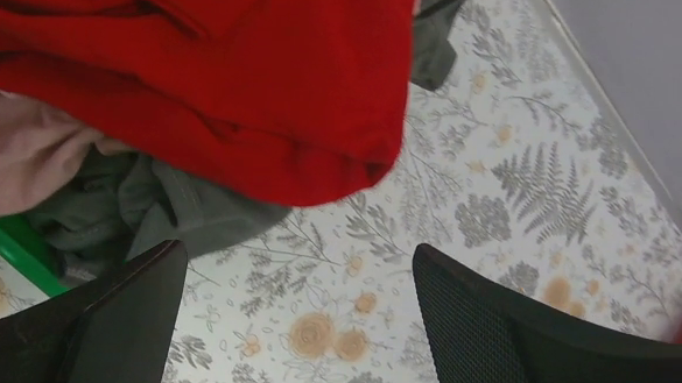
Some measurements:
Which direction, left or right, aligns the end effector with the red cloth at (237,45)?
left
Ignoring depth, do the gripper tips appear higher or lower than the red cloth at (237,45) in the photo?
lower
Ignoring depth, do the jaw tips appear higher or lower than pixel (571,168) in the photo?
lower
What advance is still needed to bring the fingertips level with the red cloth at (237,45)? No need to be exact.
~0.08 metres
